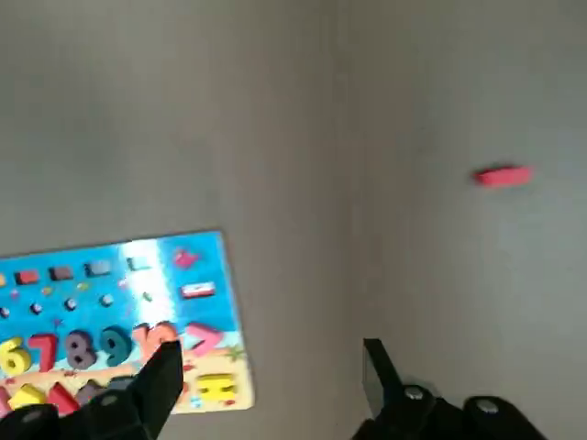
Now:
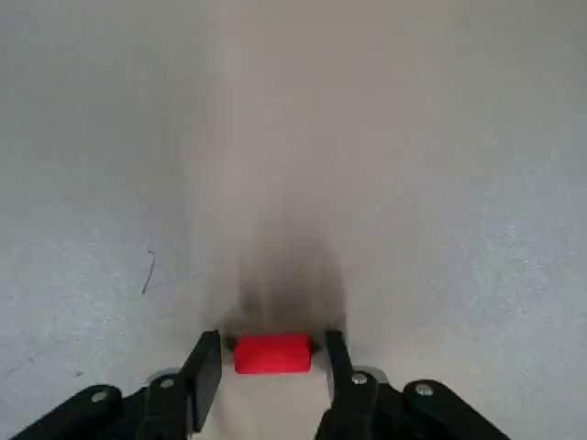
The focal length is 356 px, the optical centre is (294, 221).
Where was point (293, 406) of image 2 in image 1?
[510, 210]
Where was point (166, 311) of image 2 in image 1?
[438, 161]
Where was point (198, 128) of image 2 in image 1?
[462, 55]
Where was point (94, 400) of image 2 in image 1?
on the gripper
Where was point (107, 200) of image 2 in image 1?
[406, 100]
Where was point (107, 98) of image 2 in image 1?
[410, 42]
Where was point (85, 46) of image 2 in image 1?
[399, 14]
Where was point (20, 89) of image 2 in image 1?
[360, 41]
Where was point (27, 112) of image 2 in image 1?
[363, 53]
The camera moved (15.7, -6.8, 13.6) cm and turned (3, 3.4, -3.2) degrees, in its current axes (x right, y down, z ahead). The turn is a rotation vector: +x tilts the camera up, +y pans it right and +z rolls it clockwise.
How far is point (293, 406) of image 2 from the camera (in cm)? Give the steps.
Match in image 1: (510, 210)
Lens distortion: small
With the camera's turn undone = (510, 210) rotated by (-3, -3.4, 3.2) degrees = (482, 240)
Parallax in x = 482 − 293 = 189 px
Pixels from centre = 482 − 294 = 188 px
Depth = (focal length × move right − pixels from centre × move ahead) ÷ parallax = (356 × 15.7 − 188 × 13.6) ÷ 189 = (5589.2 − 2556.8) ÷ 189 = 3032.4 ÷ 189 = 16.0 cm
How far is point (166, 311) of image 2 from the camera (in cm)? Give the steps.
Match in image 1: (438, 161)
Lens distortion: small
With the camera's turn undone = (438, 161) rotated by (-3, -3.4, 3.2) degrees = (416, 188)
Parallax in x = 416 − 166 = 250 px
Pixels from centre = 416 − 294 = 122 px
Depth = (focal length × move right − pixels from centre × move ahead) ÷ parallax = (356 × 15.7 − 122 × 13.6) ÷ 250 = (5589.2 − 1659.2) ÷ 250 = 3930 ÷ 250 = 15.7 cm
